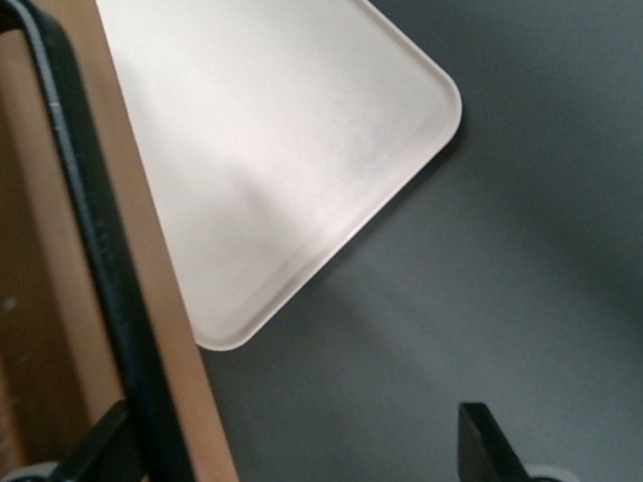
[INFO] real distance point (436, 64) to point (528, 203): 122 mm
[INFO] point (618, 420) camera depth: 362 mm
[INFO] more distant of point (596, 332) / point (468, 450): point (596, 332)
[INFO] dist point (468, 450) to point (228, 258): 307 mm
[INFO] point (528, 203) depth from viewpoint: 374 mm
